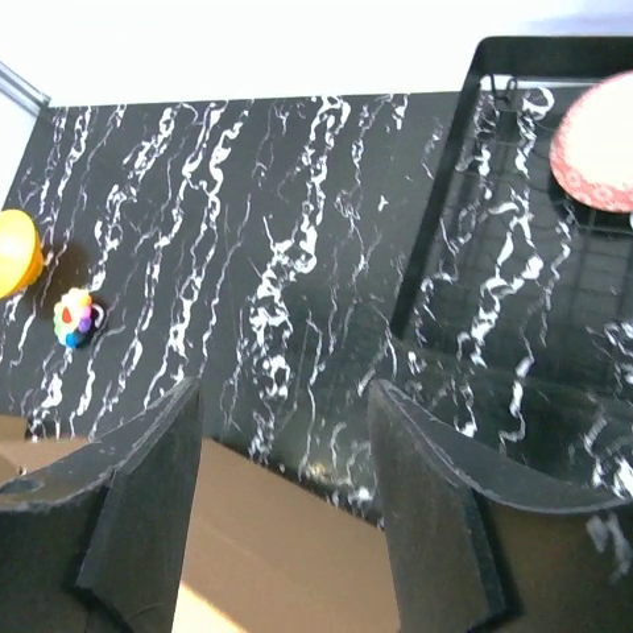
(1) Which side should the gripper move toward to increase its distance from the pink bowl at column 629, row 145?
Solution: Left
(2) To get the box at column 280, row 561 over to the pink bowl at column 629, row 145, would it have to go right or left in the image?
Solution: Right
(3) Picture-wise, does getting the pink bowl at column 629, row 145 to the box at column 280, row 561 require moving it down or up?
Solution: Down
